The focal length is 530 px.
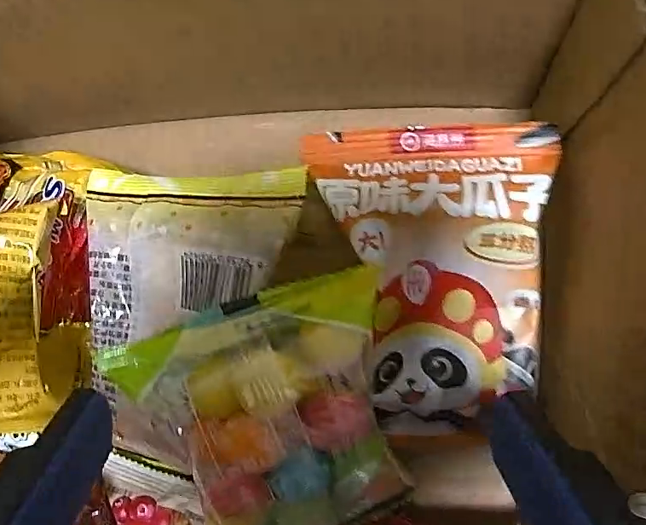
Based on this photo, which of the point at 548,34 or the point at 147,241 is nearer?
the point at 548,34

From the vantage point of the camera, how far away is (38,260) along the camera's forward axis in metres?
0.158

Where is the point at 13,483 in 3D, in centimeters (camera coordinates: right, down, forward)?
(-5.2, 3.8, 7.2)

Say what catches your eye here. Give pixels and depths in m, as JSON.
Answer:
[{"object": "packed cardboard box", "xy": [216, 13], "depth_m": 0.132}, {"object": "orange panda-printed bag", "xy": [438, 269], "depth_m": 0.151}]

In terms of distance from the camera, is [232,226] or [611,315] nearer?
[611,315]

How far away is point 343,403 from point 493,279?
58mm

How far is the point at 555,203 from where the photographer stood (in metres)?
0.160

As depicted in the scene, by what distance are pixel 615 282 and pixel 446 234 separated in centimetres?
5.0

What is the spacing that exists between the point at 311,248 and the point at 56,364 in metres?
0.103

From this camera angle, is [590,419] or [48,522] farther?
[590,419]

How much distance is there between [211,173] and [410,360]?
0.108 meters

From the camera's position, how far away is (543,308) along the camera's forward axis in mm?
173

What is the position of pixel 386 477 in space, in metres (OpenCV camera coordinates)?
(0.019, 0.063, 0.144)

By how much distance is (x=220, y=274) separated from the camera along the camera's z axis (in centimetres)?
15.4

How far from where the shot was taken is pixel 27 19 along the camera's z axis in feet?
0.413

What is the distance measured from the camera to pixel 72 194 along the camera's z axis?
0.588ft

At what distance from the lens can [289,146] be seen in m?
0.198

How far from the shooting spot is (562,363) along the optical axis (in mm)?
153
